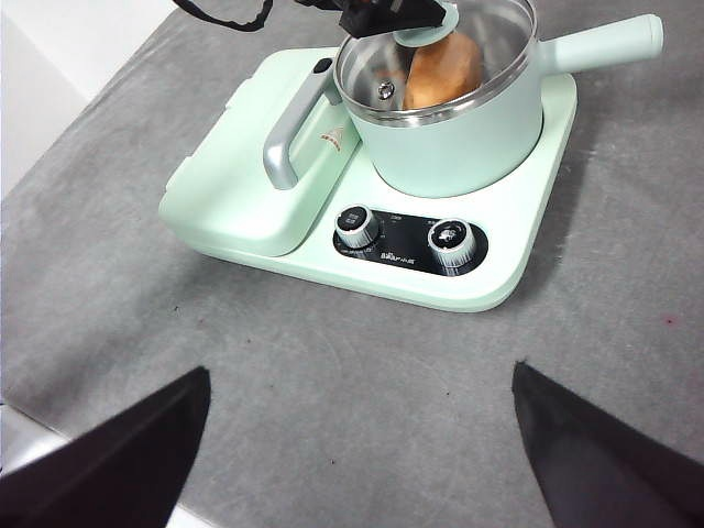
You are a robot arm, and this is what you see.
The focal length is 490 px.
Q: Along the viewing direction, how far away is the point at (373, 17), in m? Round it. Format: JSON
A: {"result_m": 0.35}
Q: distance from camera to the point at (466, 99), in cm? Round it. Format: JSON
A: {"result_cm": 34}
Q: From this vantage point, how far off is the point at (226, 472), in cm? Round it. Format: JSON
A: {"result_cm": 40}
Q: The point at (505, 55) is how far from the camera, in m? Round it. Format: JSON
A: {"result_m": 0.38}
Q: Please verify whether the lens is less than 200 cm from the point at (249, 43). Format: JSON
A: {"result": true}
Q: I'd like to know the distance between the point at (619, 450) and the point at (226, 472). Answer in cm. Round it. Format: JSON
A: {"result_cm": 38}
